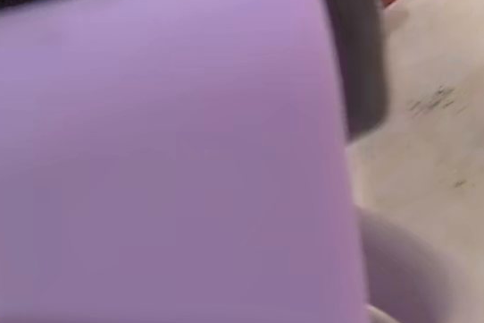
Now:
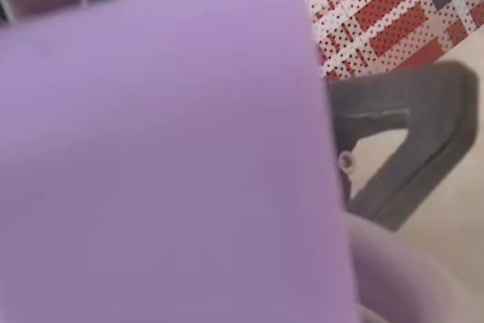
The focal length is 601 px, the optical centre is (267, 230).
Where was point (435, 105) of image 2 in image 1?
moved
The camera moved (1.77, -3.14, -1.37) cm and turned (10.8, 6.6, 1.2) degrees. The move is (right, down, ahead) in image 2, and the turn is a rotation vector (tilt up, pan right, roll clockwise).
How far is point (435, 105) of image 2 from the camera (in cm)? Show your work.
In image 1: it moved, so can't triangulate
Depth by eye ≈ 12.4 cm
